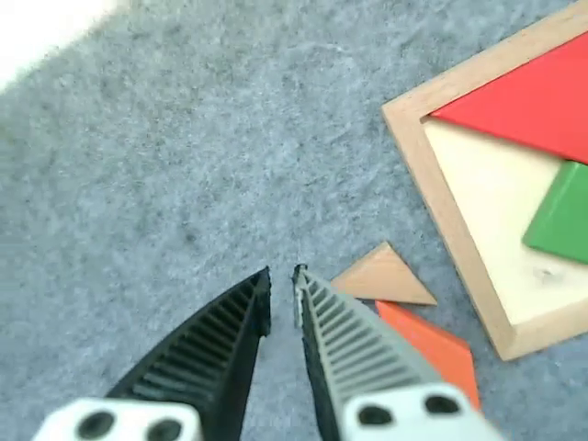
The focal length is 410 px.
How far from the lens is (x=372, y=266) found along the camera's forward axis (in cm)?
16.7

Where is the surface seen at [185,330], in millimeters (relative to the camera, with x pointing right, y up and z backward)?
(-26, -27, -100)

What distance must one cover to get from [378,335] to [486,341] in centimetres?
11.1

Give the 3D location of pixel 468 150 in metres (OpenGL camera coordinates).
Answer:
(0.065, 0.026, -0.155)

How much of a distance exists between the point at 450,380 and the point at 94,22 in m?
0.203

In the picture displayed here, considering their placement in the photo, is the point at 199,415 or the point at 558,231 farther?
the point at 558,231

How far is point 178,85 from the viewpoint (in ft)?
0.517

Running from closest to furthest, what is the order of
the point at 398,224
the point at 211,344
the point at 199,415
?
the point at 199,415 < the point at 211,344 < the point at 398,224

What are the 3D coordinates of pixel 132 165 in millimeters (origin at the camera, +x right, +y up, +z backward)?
(-65, 22, -169)

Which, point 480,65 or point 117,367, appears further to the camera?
point 117,367

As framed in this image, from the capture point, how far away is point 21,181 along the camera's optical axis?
6.93 inches

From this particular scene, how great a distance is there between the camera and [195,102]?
0.159 metres

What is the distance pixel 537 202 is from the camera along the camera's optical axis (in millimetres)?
159

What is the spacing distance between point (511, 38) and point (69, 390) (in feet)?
0.807

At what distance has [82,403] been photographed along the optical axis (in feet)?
0.245

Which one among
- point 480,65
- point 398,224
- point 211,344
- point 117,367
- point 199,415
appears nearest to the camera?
point 199,415

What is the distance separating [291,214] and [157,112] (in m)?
0.066

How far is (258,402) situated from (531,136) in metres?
0.165

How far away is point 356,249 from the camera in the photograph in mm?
174

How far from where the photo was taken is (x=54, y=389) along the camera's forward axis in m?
0.209

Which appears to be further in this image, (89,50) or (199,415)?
(89,50)

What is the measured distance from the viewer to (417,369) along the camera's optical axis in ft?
0.280
